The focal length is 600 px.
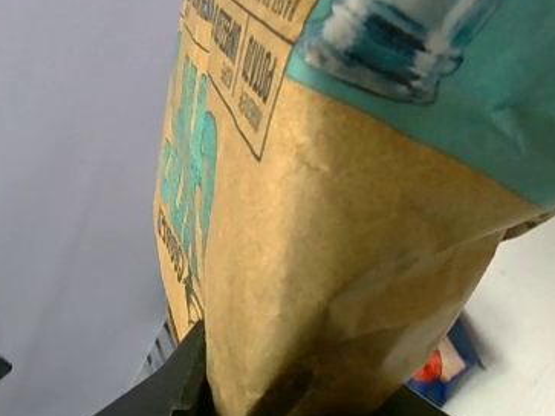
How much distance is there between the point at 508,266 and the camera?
41.3 cm

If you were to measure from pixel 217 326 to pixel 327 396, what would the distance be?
2.4 centimetres

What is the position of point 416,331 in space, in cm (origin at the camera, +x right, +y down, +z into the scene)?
(2.0, 1.7, 8.3)

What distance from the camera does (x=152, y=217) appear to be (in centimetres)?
75.3

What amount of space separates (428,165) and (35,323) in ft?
2.532

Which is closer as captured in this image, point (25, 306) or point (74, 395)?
point (25, 306)

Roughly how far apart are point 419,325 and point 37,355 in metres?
0.789

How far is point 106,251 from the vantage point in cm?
74.8

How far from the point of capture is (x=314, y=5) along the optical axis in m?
0.076

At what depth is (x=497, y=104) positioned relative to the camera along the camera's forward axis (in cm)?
6.9

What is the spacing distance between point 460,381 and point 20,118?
0.518 meters

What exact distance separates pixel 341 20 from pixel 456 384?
392mm

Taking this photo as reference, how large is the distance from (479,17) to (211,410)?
73 millimetres

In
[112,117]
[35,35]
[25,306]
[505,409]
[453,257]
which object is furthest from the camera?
[25,306]

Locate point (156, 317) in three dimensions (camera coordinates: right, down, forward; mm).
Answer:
(-166, 151, 815)

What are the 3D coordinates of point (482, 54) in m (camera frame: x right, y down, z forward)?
(0.023, -0.017, 0.067)

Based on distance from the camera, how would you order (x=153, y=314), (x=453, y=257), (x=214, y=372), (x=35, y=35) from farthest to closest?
(x=153, y=314) > (x=35, y=35) > (x=214, y=372) > (x=453, y=257)

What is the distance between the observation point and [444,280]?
0.080 metres

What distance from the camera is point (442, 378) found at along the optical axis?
1.298 feet

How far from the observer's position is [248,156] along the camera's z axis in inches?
3.59

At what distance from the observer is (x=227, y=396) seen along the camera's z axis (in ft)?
0.299

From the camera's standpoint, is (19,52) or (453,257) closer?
(453,257)

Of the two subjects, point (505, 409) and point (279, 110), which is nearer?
point (279, 110)
